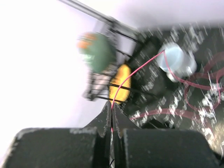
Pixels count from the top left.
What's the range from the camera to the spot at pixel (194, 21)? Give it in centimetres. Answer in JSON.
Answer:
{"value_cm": 45.9}
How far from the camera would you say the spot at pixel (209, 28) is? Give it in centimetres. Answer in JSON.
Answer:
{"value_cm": 44.5}
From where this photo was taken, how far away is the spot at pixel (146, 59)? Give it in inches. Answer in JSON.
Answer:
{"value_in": 26.6}
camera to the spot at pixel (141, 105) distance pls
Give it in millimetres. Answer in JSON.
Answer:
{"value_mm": 637}
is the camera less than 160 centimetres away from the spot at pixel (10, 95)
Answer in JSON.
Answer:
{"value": true}
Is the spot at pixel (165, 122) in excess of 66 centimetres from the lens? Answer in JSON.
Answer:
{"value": false}
